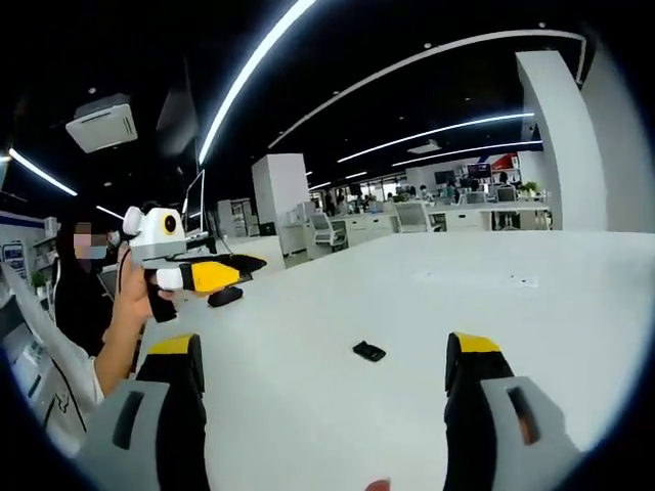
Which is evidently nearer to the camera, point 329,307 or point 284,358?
point 284,358

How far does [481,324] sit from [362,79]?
328.8 cm

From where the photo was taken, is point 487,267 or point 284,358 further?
point 487,267

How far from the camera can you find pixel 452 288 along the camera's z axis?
38.6 cm

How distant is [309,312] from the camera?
16.09 inches

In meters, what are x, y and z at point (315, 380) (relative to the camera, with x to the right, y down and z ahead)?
(-0.012, 0.156, 0.215)

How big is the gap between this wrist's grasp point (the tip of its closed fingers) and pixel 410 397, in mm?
122

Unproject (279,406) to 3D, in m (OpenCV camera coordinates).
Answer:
(-0.048, 0.167, 0.174)

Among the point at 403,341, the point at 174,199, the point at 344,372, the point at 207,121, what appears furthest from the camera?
the point at 174,199

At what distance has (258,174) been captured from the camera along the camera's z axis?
16.969 ft

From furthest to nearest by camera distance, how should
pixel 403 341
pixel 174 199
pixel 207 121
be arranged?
pixel 174 199 > pixel 207 121 > pixel 403 341

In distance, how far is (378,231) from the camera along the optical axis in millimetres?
2905

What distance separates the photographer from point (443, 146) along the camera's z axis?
441.4 centimetres

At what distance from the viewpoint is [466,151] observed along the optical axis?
414.9 cm

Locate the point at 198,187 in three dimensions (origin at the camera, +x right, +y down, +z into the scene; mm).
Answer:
(-539, -242, 770)

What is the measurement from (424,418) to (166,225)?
0.35 meters

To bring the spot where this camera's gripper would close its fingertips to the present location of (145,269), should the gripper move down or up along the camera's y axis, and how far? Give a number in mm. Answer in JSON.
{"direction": "up", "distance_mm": 27}

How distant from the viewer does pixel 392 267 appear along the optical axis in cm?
61.2

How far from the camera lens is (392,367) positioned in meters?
0.21

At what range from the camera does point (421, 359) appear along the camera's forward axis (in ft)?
0.70

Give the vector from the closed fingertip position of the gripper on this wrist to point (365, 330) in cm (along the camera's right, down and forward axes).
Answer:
(4.9, 7.6, 18.2)

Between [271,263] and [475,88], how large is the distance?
409.0 cm

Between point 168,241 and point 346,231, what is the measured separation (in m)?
3.20

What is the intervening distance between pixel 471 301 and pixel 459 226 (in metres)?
2.22

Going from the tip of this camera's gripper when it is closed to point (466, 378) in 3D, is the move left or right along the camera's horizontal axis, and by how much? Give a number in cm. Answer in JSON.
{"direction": "right", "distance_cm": 4.2}

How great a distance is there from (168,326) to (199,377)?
0.45 metres

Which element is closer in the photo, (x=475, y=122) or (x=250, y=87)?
(x=250, y=87)
